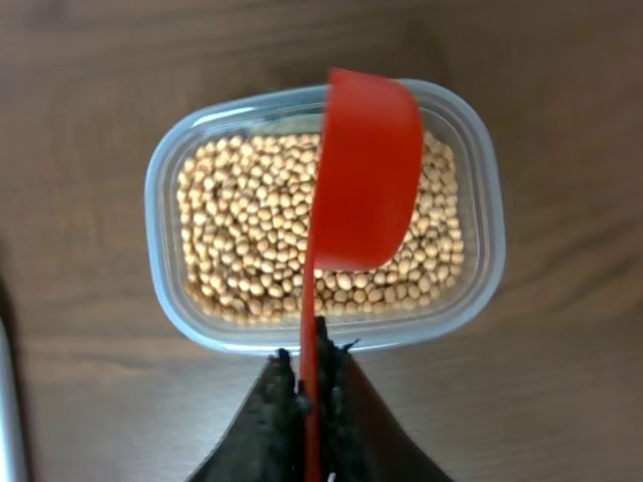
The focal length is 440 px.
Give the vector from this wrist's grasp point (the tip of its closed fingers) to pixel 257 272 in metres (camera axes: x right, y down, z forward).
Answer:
(-0.026, -0.019, 0.120)

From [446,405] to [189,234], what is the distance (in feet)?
0.588

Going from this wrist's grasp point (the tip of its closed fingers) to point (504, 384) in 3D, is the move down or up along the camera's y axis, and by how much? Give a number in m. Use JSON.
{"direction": "down", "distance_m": 0.051}

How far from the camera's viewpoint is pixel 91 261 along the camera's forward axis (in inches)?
10.75

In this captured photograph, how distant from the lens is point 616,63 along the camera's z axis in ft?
0.873

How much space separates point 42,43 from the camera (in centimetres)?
27.7

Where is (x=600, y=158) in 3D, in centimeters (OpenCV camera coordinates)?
(16.5, -4.9, 26.5)

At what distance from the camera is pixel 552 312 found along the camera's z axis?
0.262m

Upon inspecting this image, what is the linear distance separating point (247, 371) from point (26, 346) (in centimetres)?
14.9

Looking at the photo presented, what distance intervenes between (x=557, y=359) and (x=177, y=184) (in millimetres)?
235

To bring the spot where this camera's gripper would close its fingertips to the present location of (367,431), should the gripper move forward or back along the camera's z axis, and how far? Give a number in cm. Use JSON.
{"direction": "back", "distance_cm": 3.5}

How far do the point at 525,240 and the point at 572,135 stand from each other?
6.8 centimetres

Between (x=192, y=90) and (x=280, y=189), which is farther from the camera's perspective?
(x=192, y=90)

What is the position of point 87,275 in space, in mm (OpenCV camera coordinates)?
(-152, 22, 273)

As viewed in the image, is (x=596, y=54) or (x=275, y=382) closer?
(x=275, y=382)

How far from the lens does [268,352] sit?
201 mm

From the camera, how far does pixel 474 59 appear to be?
0.268 metres

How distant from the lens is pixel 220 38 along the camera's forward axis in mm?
272

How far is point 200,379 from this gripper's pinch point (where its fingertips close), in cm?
19.5

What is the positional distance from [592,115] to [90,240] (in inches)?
12.59

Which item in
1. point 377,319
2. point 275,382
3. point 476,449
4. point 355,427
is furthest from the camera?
point 476,449

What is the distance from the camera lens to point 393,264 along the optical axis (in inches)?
8.54

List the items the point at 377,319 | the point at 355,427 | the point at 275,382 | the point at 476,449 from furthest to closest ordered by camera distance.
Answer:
1. the point at 476,449
2. the point at 377,319
3. the point at 275,382
4. the point at 355,427

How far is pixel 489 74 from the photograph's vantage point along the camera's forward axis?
26.8 cm

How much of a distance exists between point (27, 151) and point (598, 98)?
1.184 ft

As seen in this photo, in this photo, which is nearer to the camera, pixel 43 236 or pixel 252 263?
pixel 252 263

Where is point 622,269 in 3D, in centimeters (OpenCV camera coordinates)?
(17.5, 1.7, 26.2)
